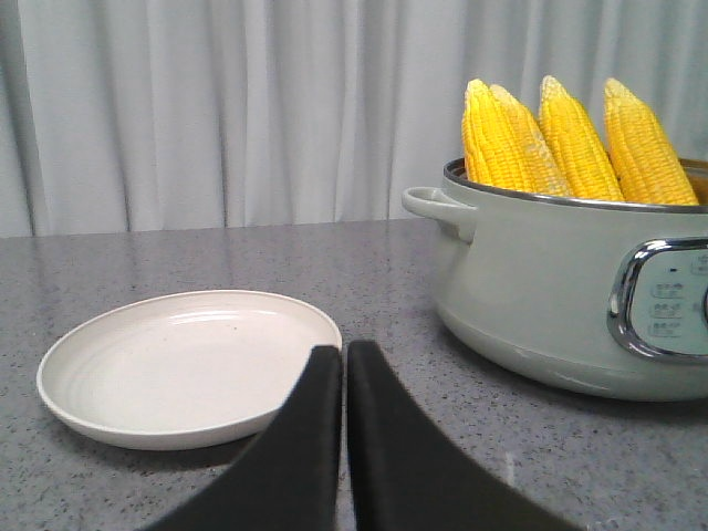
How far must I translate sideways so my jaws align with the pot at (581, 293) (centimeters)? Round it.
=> Just about 14 cm to the right.
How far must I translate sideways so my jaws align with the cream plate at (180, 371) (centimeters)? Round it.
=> Just about 11 cm to the left.
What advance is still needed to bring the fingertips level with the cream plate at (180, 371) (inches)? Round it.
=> 9 in more.
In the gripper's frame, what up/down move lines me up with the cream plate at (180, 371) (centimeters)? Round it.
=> Shift 15 cm down.
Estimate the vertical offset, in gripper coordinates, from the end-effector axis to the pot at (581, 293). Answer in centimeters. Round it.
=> It's 7 cm down in the gripper's frame.
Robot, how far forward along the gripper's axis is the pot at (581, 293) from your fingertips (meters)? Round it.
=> Approx. 0.18 m.
